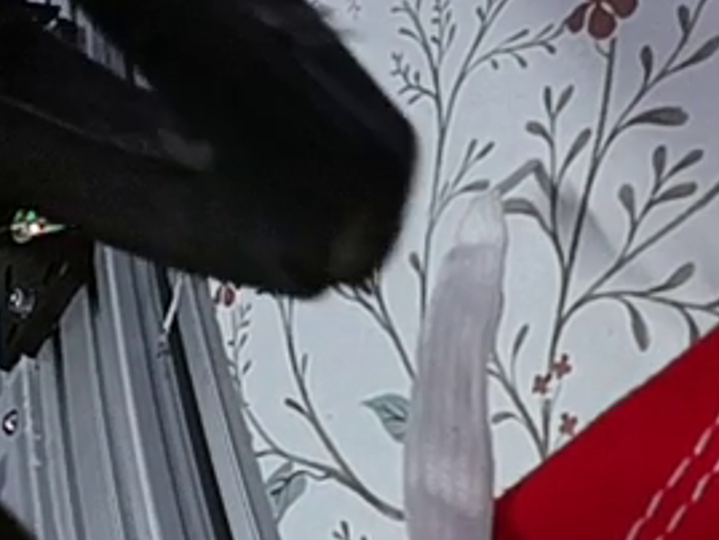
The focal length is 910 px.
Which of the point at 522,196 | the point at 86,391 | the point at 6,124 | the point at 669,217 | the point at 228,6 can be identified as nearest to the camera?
the point at 228,6

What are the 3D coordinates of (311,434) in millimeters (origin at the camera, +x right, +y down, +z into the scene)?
(-11, 37, 208)

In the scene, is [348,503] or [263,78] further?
[348,503]

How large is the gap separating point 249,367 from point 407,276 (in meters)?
0.06

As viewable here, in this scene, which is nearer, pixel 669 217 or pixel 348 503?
pixel 669 217

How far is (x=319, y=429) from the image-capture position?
20.7cm

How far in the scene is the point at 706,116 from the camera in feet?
0.51

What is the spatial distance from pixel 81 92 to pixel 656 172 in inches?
4.48

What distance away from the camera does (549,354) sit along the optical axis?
165mm

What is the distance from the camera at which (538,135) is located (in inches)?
7.33

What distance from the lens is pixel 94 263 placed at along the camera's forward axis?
334 millimetres

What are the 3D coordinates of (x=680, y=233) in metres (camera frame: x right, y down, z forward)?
(0.056, -0.007, 0.152)

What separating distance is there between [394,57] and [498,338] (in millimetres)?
93

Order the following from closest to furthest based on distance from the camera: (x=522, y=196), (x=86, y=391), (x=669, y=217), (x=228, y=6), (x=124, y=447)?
(x=228, y=6), (x=669, y=217), (x=522, y=196), (x=124, y=447), (x=86, y=391)

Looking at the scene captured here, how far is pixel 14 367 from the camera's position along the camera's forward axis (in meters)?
0.36

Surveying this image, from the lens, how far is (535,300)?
172 millimetres

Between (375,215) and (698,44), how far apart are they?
0.13 metres

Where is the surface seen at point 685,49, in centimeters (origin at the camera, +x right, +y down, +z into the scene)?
(6.1, -4.3, 16.4)

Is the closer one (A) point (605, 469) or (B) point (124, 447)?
(A) point (605, 469)

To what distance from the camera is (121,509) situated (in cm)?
26.6

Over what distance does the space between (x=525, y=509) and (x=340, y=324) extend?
0.12 metres

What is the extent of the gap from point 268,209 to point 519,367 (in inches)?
4.47

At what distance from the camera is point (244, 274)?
0.230 ft
